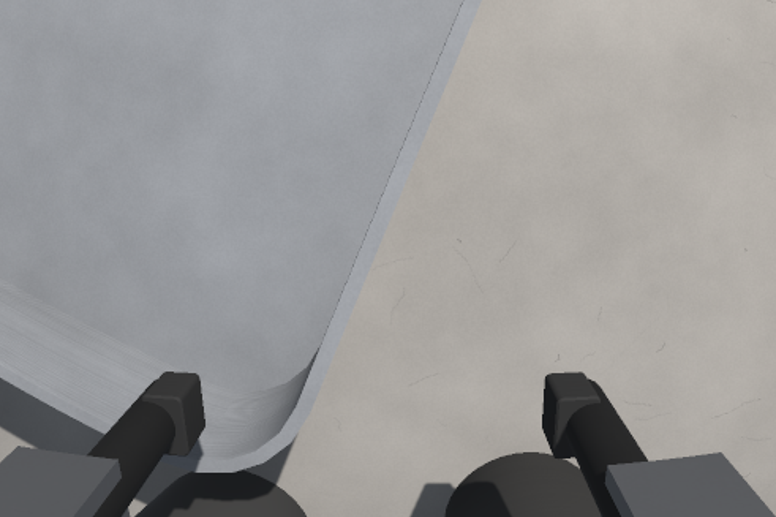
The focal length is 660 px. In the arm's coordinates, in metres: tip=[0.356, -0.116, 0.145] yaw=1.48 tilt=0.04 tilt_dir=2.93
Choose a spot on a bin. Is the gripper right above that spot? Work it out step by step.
Bin: pixel (122, 83)
Where the gripper would land: (381, 323)
Error right in the picture ≈ -0.086 m
Error up in the picture ≈ 0.082 m
Picture right, in the arm's axes = (cos(yaw), sin(yaw)) = (cos(1.48), sin(1.48)) = (0.091, 0.996)
Picture up, in the arm's axes = (-sin(yaw), cos(yaw)) = (-0.996, 0.091)
Move = error right × picture right + error up × picture up = -0.086 × (0.091, 0.996) + 0.082 × (-0.996, 0.091) = (-0.089, -0.078) m
New position = tip + move = (0.356, -0.116) + (-0.089, -0.078) = (0.267, -0.194) m
Length of the move = √((-0.089)² + (-0.078)²) = 0.118 m
Lined up (within 0.02 m)? 0.118 ≥ 0.02, so no
